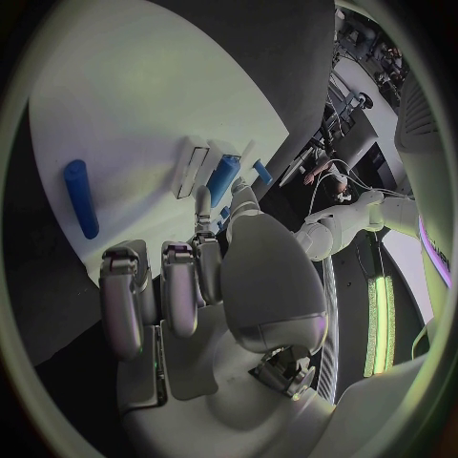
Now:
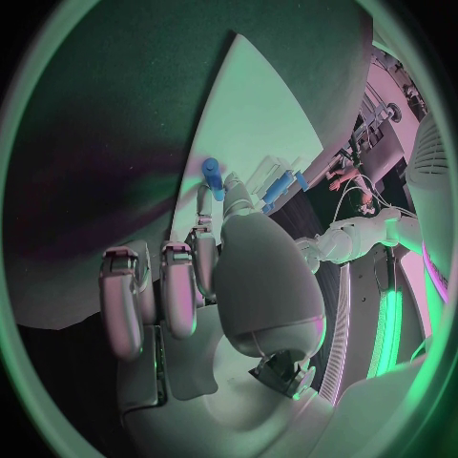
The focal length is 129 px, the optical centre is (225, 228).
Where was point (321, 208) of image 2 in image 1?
[297, 203]
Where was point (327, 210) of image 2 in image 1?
[304, 204]
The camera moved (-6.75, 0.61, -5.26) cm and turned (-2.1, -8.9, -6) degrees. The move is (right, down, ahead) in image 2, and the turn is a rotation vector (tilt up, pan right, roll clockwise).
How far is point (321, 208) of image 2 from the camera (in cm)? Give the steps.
Same point in image 1: (297, 203)
Lens distortion: too large to triangulate
Depth ≈ 231.6 cm
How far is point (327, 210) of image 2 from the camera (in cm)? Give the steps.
Same point in image 1: (304, 204)
Lens distortion: too large to triangulate
Depth ≈ 223.1 cm
